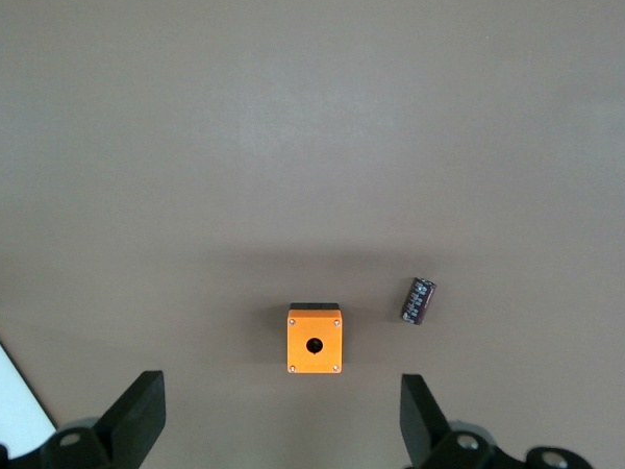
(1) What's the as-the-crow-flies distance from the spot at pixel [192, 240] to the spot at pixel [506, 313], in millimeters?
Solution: They're about 469mm apart.
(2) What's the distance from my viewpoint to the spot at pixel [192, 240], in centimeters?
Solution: It's roughly 57.2cm from the lens.
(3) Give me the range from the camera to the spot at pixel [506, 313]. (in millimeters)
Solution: About 588mm.
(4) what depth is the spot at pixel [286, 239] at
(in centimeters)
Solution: It's roughly 57.2cm from the lens.
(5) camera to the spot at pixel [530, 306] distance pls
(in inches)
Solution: Roughly 23.1in from the viewpoint.
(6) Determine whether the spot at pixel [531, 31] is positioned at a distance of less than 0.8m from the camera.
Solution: yes
